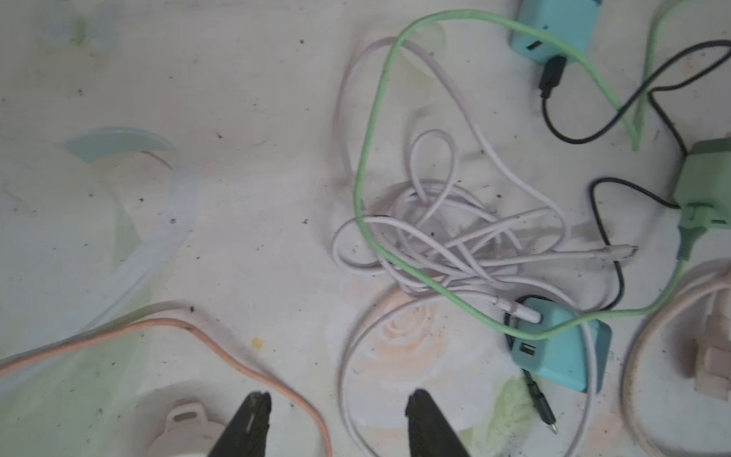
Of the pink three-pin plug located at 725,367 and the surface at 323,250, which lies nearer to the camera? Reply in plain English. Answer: The closer one is the surface at 323,250.
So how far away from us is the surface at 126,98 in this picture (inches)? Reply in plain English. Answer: Approximately 7.2 inches.
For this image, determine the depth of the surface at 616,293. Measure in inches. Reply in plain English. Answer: Looks like 10.4 inches.
